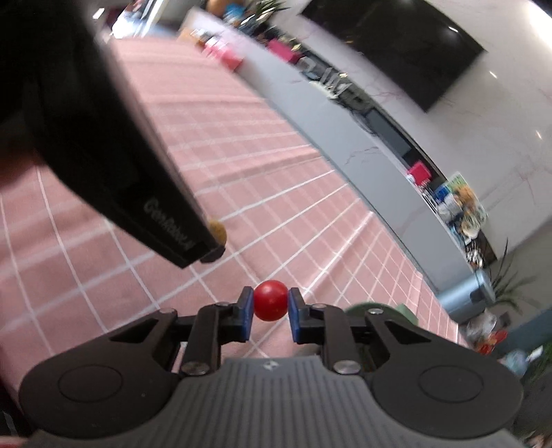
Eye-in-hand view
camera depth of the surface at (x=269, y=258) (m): 0.273
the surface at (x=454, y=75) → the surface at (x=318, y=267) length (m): 1.664
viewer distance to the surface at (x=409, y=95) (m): 1.316
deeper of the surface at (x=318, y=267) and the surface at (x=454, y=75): surface at (x=454, y=75)
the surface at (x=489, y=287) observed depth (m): 1.035
